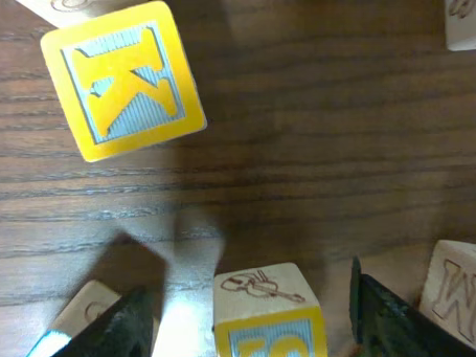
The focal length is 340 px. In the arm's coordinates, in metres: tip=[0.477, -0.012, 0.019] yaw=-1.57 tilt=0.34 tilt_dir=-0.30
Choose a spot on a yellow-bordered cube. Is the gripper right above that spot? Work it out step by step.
Yellow-bordered cube: pixel (116, 62)
Going straight down, the gripper lands at: (243, 311)
Gap right in the image ~ -0.030 m
Gap up in the image ~ 0.064 m
Image right, in the arm's axes = (cos(yaw), sin(yaw)) = (cos(-1.57), sin(-1.57)) = (0.001, -1.000)
Image up, in the arm's axes = (-sin(yaw), cos(yaw)) = (1.000, 0.001)
Move = gap right * image right + gap up * image up = -0.030 * (0.001, -1.000) + 0.064 * (1.000, 0.001) = (0.064, 0.030) m
Target = tip + move = (0.477, -0.012) + (0.064, 0.030) = (0.541, 0.018) m
Distance to move = sqrt(0.064**2 + 0.030**2) = 0.071 m
Lined up (within 0.02 m)? 0.071 >= 0.02, so no
